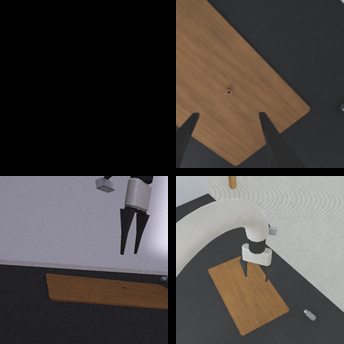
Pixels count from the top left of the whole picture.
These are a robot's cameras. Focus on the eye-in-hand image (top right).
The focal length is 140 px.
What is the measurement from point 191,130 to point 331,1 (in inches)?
9.98

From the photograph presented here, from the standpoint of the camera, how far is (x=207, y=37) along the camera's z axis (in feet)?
0.690

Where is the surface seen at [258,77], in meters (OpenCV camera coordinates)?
(-0.004, -0.011, 0.247)

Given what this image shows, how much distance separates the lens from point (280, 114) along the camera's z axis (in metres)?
0.281

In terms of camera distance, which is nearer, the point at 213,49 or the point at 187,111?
the point at 213,49

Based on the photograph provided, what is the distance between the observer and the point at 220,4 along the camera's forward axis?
7.90 inches

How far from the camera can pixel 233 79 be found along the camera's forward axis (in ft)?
0.791

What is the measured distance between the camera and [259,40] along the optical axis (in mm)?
228

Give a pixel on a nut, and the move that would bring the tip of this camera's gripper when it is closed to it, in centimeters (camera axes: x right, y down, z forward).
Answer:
(228,93), offset (-1.8, -2.0, 7.8)

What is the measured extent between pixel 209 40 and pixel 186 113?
140mm

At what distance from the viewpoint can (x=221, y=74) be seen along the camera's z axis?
9.25 inches

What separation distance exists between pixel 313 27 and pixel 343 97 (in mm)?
143

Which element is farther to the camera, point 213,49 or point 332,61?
point 332,61

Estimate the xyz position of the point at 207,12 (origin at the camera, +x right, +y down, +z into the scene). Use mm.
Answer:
(-77, -103, 199)

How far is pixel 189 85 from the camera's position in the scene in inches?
9.15

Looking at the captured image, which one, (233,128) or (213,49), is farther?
(233,128)

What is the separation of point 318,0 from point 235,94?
19.1cm

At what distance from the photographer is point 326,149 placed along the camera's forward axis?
333 millimetres
